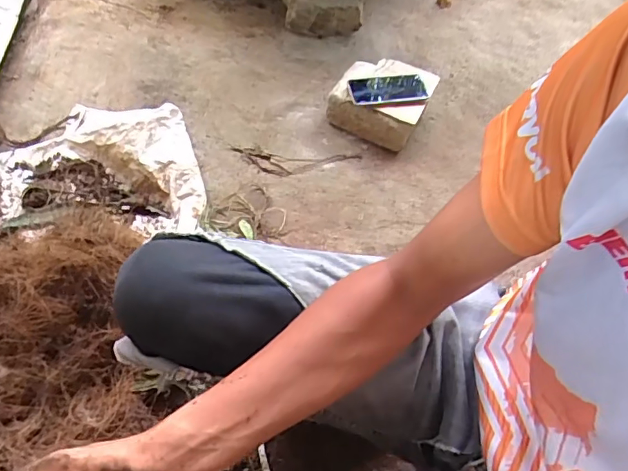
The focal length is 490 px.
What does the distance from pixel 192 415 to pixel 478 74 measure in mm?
1109

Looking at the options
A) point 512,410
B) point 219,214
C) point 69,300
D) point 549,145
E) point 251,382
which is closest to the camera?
point 549,145

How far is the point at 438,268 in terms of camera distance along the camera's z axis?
1.231 feet

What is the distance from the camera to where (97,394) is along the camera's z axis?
72.1 centimetres

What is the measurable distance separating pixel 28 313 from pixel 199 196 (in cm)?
35.1

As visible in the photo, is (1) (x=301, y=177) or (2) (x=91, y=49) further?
(2) (x=91, y=49)

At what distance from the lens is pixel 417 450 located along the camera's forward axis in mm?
513

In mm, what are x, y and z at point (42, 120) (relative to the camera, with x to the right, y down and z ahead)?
(-572, -241, 1034)

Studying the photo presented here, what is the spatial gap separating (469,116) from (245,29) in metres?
0.592

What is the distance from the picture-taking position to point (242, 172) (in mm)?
1002

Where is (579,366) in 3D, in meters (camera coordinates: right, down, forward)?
(0.182, 0.089, 0.336)

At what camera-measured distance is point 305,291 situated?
0.457 m

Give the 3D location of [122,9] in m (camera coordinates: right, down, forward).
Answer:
(-0.485, -0.571, 1.242)

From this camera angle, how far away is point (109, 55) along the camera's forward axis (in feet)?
3.800

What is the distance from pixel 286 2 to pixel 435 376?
108.4 cm

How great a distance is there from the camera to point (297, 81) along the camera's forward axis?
1.172m

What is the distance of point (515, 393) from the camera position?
44.0 cm

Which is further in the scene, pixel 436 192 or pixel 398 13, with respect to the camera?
pixel 398 13

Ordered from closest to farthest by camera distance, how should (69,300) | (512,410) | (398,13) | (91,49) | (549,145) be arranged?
1. (549,145)
2. (512,410)
3. (69,300)
4. (91,49)
5. (398,13)

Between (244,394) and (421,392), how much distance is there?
0.191 metres

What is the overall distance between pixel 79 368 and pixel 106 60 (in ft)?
2.450

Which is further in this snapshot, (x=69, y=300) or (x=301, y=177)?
(x=301, y=177)

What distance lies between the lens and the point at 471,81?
3.899ft
